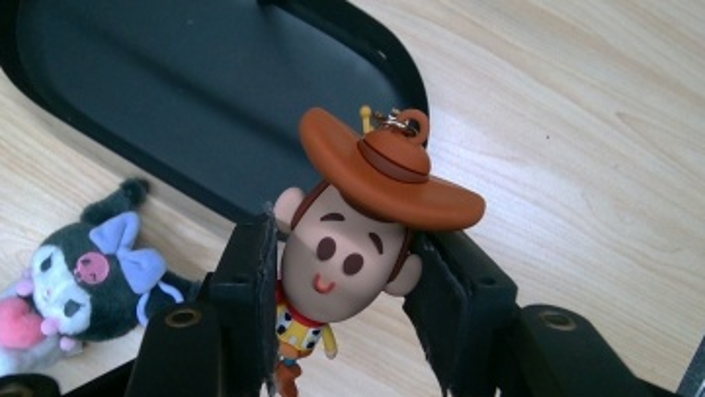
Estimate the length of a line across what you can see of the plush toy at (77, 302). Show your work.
Actual size ≈ 6.5 cm
Endpoints: (43, 244), (100, 340)
Size in pixels = sqrt((100 - 43)^2 + (340 - 244)^2) = 112 px
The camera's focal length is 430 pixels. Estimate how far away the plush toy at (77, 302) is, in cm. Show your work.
Distance from the camera = focal length * actual size / size in pixels = 430 * 6.5 / 112 = 25.0 cm
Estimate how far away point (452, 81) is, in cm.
29.2
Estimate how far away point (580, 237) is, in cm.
28.7
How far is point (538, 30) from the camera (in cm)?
29.5
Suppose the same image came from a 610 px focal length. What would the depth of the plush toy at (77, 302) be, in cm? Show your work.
Distance from the camera = focal length * actual size / size in pixels = 610 * 6.5 / 112 = 35.4 cm
